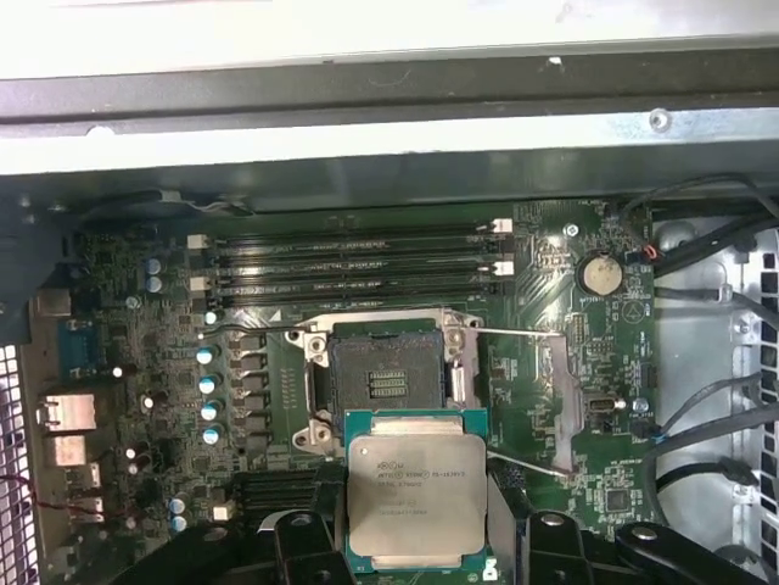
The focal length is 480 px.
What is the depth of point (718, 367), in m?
0.27
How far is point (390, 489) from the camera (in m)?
0.14
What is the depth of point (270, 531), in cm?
10.5
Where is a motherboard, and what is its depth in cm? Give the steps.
Position in the image: (225, 341)
Opposite edges: (57, 409), (654, 386)
Span in the image = sqrt((654 - 57)**2 + (409 - 386)**2) = 597 px
Real span ~ 29.7 cm
Distance from the camera = focal length * real span / span in the image = 480 * 29.7 / 597 = 23.9 cm
